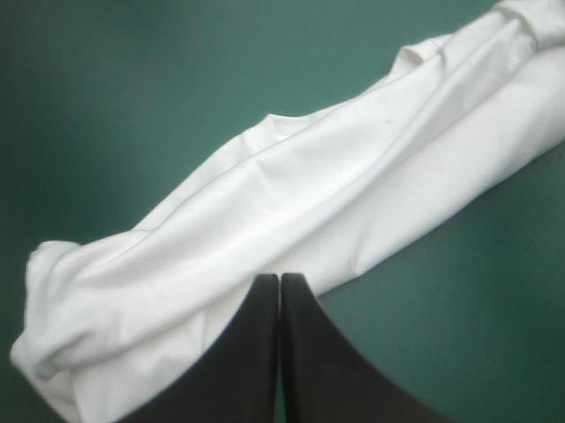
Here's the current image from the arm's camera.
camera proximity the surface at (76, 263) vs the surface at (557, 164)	the surface at (76, 263)
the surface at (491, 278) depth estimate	31 centimetres
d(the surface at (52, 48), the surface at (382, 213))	29 centimetres
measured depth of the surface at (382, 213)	30 centimetres
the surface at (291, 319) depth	9 centimetres
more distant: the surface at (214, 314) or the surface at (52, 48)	the surface at (52, 48)
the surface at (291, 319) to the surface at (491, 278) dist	26 centimetres
